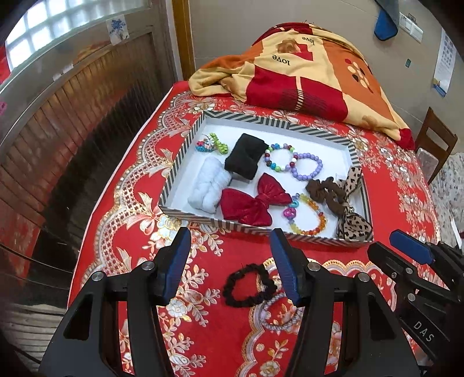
Query: open gripper how much for the white fluffy scrunchie seen at 210,184?
Result: 4.0 cm
Query: hey which is further back, the black scrunchie seen at 250,301 or the chevron-striped box
Result: The chevron-striped box
Query: How far into the scene is the red cloth seen at 245,208, counting from the camera?
Result: 24.5 cm
Query: What distance is there between the red cloth seen at 245,208 and the chevron-striped box seen at 337,152?
Result: 25.7 cm
Query: Find the real distance, not the image one, between the white fluffy scrunchie seen at 210,184 and the black scrunchie seen at 250,301.
Result: 16.8 cm
Query: What is the longest dimension of the white fluffy scrunchie seen at 210,184?
Result: 7.6 cm
